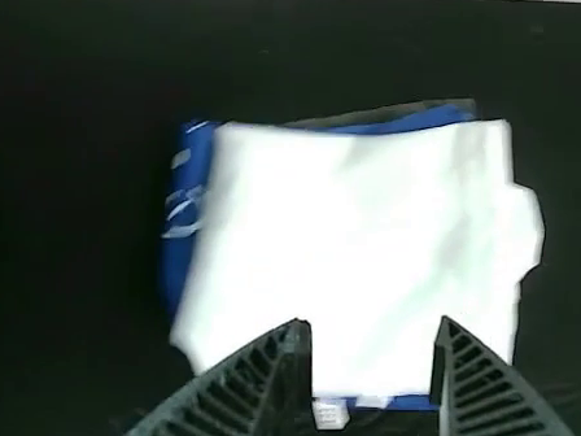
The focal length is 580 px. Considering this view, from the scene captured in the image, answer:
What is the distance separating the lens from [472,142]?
333mm

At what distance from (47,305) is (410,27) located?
290 mm

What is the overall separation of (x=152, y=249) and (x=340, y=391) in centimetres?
14.5

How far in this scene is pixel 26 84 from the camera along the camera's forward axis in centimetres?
38.0

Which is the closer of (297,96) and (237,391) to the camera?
(237,391)

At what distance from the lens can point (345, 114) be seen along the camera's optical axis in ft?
1.258

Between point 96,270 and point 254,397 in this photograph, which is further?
point 96,270

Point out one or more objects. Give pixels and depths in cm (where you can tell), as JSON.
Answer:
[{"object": "small white tag", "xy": [330, 417]}, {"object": "folded blue shirt", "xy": [179, 221], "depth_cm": 31.9}, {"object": "folded white shirt", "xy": [354, 258], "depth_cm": 29.5}]

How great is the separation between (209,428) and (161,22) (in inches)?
13.67

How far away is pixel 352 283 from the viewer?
0.950 ft

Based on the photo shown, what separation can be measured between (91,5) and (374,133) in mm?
204

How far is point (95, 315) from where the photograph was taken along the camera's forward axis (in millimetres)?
339

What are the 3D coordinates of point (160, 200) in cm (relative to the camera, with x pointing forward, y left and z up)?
(36.2, 7.7, 1.0)

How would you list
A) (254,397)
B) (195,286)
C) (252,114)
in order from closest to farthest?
(254,397)
(195,286)
(252,114)

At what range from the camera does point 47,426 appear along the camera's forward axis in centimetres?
32.0

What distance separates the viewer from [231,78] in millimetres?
388

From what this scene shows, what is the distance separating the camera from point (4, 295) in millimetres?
341

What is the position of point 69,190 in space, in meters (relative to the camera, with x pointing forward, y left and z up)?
(0.362, 0.129, 0.016)
